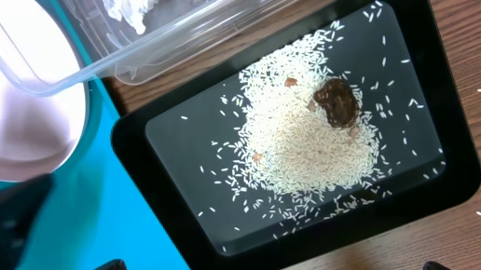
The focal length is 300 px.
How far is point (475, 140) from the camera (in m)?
0.270
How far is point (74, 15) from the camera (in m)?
0.260
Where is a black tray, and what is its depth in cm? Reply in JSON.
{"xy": [164, 148], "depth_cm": 29.6}
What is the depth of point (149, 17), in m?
0.251
